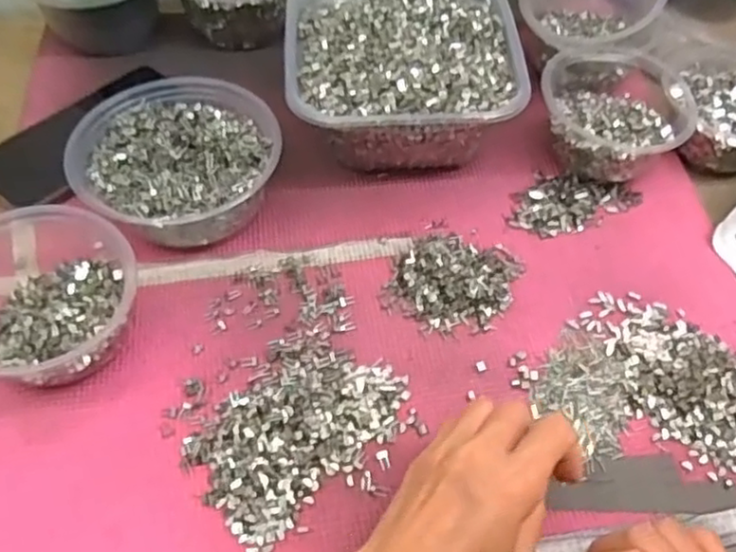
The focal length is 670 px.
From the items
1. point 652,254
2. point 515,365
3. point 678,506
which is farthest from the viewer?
point 652,254

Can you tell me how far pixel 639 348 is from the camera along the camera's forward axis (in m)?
0.426

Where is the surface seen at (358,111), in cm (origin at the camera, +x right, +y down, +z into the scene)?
(-0.5, -11.4, 46.9)

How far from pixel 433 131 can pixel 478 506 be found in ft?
0.914

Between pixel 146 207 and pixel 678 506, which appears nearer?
pixel 678 506

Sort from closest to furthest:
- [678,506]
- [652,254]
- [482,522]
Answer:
[482,522] < [678,506] < [652,254]

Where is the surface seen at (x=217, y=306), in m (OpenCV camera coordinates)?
(-0.099, 0.021, 0.463)

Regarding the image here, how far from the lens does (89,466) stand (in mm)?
404

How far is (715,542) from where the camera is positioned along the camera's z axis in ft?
1.013

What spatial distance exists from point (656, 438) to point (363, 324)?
0.663ft

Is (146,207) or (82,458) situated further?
(146,207)

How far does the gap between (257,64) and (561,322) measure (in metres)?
0.374

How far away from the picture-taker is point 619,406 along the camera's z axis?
405 millimetres

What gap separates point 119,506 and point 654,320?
0.353 m

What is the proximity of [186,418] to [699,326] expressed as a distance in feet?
1.129

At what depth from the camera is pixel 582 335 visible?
0.439 metres

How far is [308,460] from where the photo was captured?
396 mm

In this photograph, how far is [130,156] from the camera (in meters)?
0.491

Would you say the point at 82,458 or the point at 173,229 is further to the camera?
the point at 173,229

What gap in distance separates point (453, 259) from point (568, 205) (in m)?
0.107

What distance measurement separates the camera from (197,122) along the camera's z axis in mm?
511

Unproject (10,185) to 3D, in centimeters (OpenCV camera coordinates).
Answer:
(-25.8, -6.6, 52.7)

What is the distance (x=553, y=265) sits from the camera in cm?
47.3
